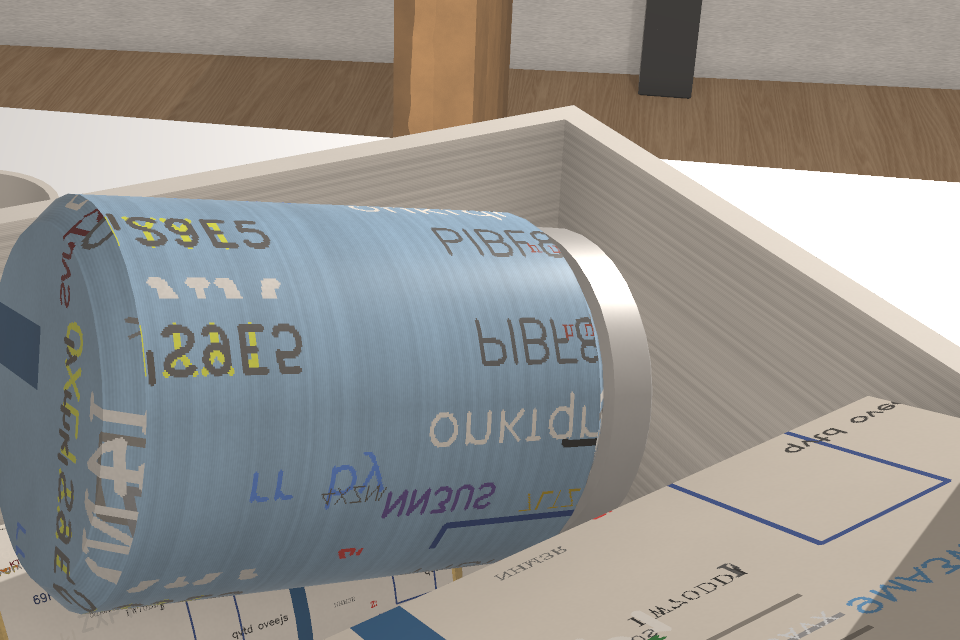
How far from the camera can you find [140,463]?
0.267m

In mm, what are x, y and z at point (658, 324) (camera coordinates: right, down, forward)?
(55, 1, 450)

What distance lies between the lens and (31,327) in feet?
0.991

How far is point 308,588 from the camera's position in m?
0.368

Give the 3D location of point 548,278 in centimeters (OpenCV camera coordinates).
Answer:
(1.5, -0.9, 32.8)

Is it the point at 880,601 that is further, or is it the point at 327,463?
the point at 327,463

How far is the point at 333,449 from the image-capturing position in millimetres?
289

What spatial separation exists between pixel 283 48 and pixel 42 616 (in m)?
2.667

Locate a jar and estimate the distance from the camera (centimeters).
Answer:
[304,394], 28.4 centimeters

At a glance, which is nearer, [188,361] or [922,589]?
[922,589]

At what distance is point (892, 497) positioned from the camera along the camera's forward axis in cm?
28.4

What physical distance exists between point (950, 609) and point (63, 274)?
0.572 feet

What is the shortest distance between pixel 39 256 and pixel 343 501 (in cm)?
8.0

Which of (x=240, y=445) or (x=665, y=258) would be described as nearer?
(x=240, y=445)

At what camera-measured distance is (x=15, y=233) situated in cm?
39.5

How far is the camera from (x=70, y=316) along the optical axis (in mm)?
282

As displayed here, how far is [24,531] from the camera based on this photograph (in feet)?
1.007

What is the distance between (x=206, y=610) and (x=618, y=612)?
0.431ft
